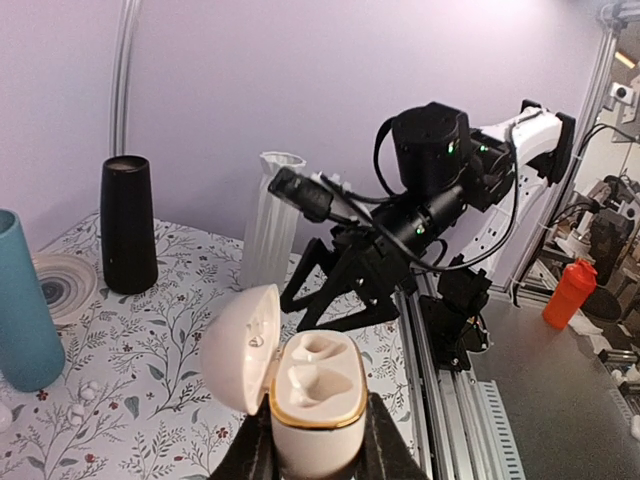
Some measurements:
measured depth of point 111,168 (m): 0.41
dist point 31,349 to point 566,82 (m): 1.01
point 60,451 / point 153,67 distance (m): 0.72
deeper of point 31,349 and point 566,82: point 566,82
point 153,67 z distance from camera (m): 0.63
